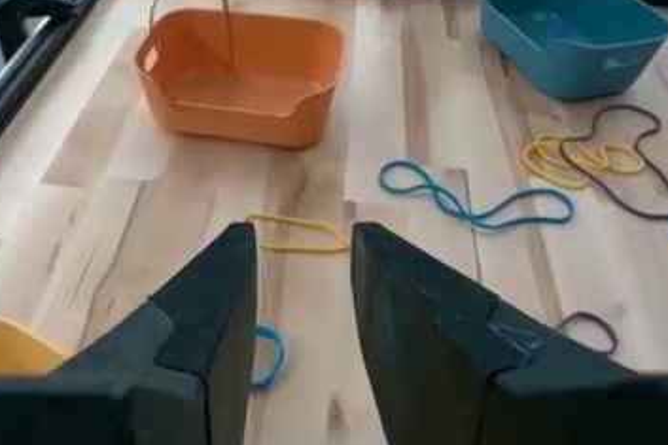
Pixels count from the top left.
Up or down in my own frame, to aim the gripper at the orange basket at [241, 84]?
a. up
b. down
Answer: b.
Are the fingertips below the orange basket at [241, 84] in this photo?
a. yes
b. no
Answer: a.
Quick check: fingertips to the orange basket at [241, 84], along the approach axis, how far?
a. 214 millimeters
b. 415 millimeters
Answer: b.
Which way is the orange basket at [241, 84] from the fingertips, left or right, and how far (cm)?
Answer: 1.9 centimeters to the left.
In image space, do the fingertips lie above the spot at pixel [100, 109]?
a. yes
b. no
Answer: b.
